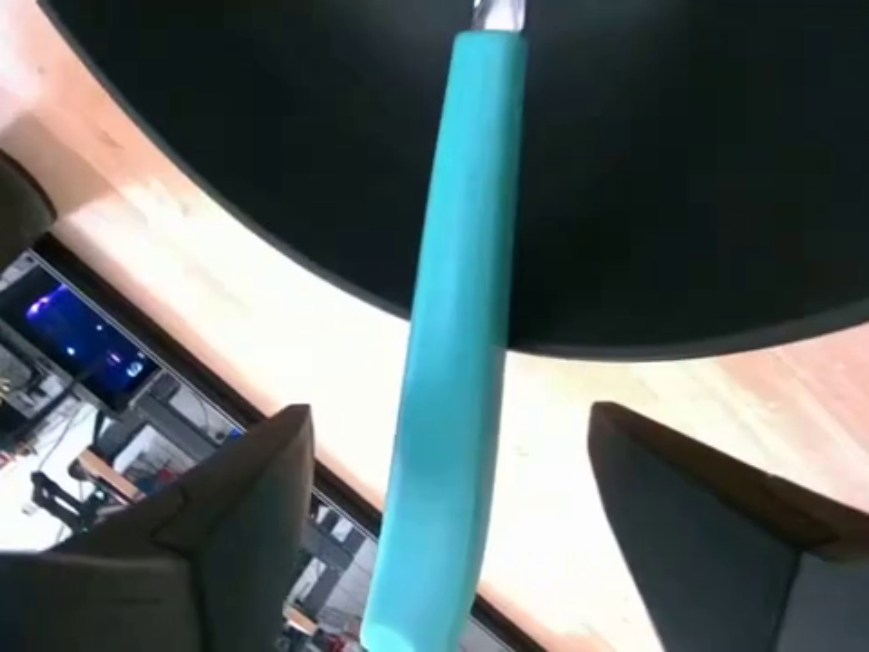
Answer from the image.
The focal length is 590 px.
1. Move the end effector until it points at the turquoise handle — how far in each direction, sideways and vertical?
0.2 cm to the left and 2.8 cm up to line up with the turquoise handle.
